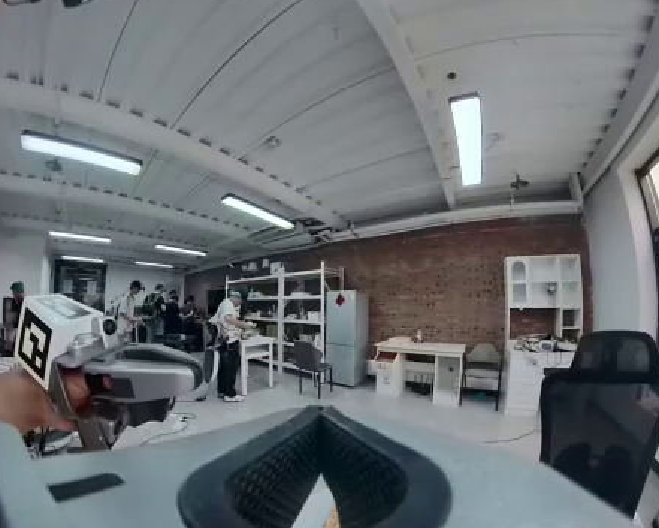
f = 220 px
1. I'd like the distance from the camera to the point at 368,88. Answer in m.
1.599 metres
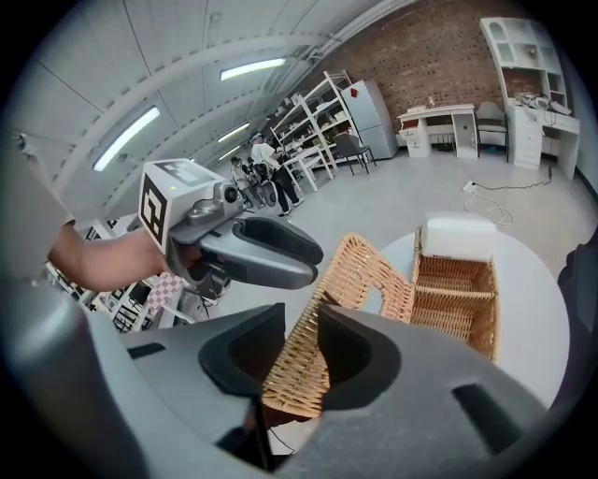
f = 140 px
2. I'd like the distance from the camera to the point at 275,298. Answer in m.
1.326 metres
